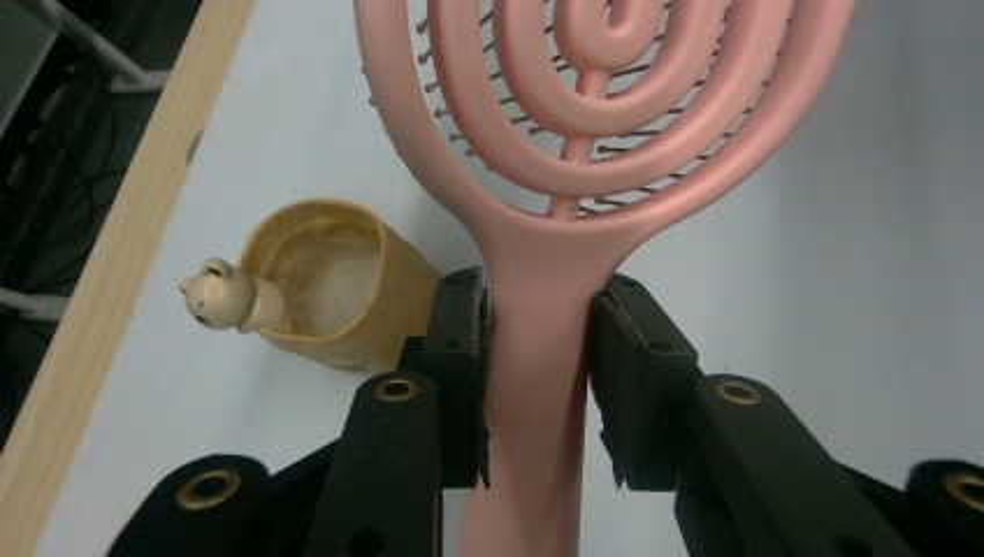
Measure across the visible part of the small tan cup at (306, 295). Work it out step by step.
Physical size ≈ 6.9 cm
Endpoints: (289, 350), (338, 200)
Size in pixels = √((338 − 289)² + (350 − 200)²) = 158 px
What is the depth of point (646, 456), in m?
0.07
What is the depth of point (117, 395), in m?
0.32
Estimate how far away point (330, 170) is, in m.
0.34
